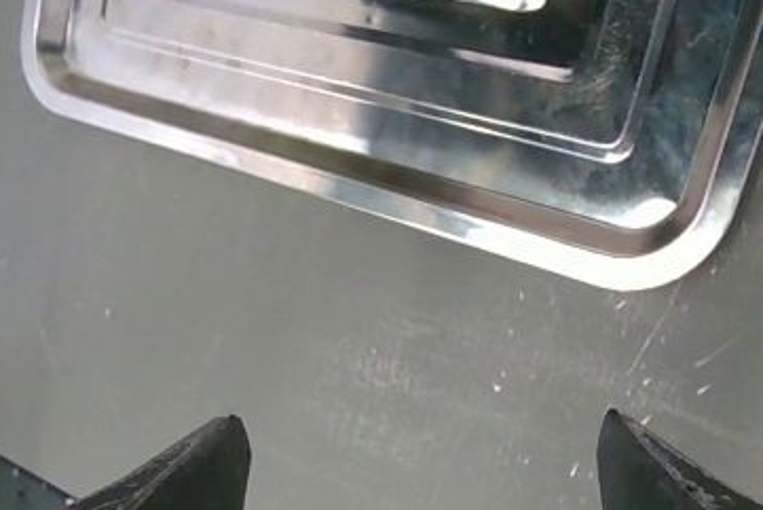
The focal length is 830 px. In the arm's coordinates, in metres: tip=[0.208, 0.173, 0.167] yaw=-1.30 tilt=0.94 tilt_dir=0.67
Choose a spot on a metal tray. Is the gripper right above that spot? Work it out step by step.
Metal tray: pixel (501, 39)
Where the gripper would land: (638, 365)
Error right in the picture ≈ -0.050 m
Error up in the picture ≈ 0.118 m
Picture right, in the arm's axes = (cos(yaw), sin(yaw)) = (cos(-1.30), sin(-1.30)) = (0.267, -0.964)
Picture up, in the arm's axes = (-sin(yaw), cos(yaw)) = (0.964, 0.267)
Move = error right × picture right + error up × picture up = -0.050 × (0.267, -0.964) + 0.118 × (0.964, 0.267) = (0.100, 0.080) m
Goal = tip + move = (0.208, 0.173) + (0.100, 0.080) = (0.308, 0.253) m
Distance to move = √(0.100² + 0.080²) = 0.128 m
Lined up (within 0.02 m)? 0.128 ≥ 0.02, so no
